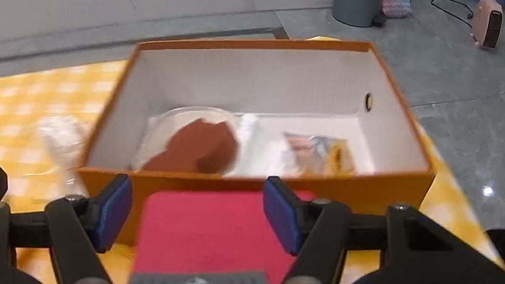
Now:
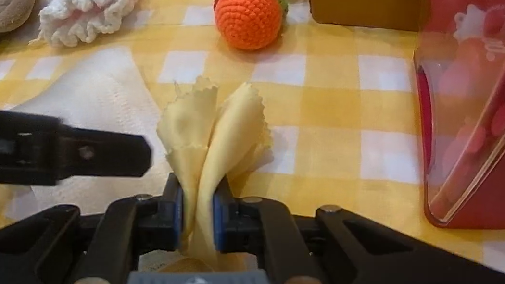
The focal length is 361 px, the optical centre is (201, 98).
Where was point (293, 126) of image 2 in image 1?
out of view
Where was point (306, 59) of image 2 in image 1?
hidden
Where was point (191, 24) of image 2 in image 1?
hidden
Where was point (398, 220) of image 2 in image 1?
out of view
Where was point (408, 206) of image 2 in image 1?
out of view
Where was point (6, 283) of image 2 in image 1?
on the gripper
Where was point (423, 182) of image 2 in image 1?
out of view
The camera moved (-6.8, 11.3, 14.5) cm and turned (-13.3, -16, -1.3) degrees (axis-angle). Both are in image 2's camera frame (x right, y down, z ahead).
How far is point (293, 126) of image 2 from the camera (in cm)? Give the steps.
In image 1: out of view, so can't triangulate
Depth ≈ 17.8 cm
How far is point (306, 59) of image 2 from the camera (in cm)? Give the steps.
In image 1: hidden, so can't triangulate
Depth ≈ 20.7 cm
